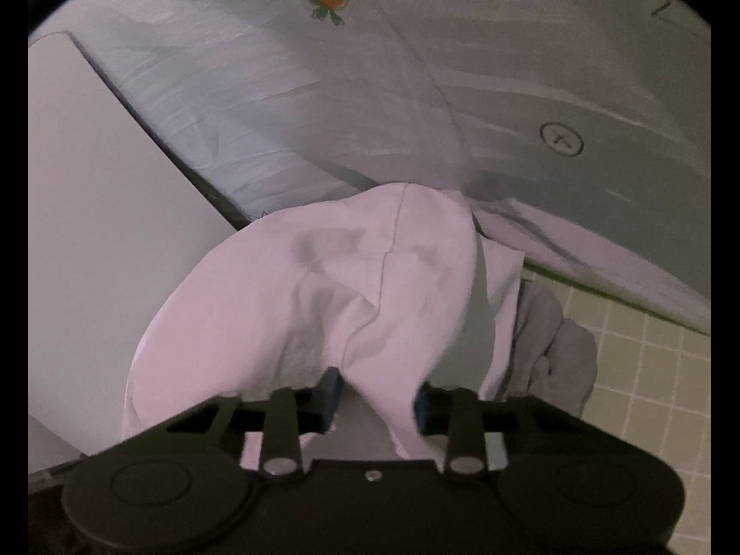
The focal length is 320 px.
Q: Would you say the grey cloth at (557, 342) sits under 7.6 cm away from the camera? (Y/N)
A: N
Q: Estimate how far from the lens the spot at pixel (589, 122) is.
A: about 13.0 cm
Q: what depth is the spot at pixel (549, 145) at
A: about 16.6 cm
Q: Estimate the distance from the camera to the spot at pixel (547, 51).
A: about 10.9 cm
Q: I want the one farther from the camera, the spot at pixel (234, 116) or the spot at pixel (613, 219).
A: the spot at pixel (234, 116)
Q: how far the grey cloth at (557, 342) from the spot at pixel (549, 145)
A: about 13.1 cm
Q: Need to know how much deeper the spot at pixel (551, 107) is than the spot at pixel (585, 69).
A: about 3.6 cm
